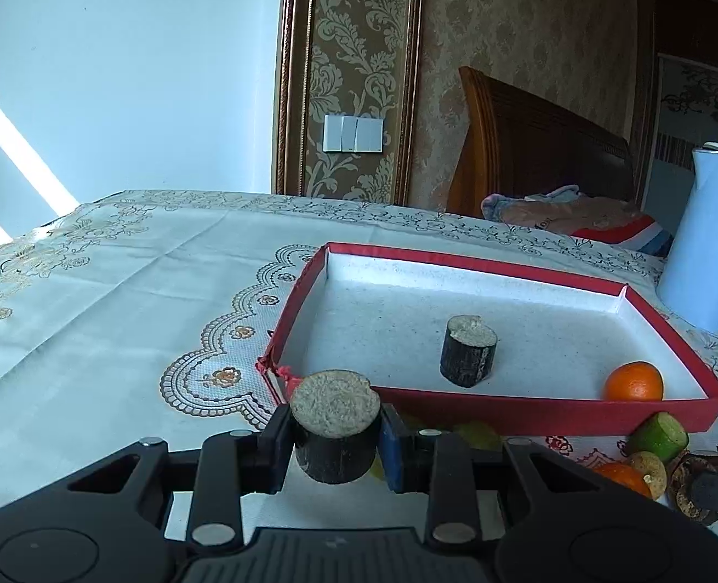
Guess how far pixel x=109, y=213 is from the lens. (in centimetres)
52.9 centimetres.

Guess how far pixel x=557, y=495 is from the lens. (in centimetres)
6.6 centimetres.

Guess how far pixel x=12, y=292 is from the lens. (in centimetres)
29.7 centimetres.

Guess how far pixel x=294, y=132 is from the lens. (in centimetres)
86.9 centimetres.

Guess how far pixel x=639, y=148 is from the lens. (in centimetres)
238.3 centimetres.

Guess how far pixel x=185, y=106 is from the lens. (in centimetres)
76.3 centimetres.

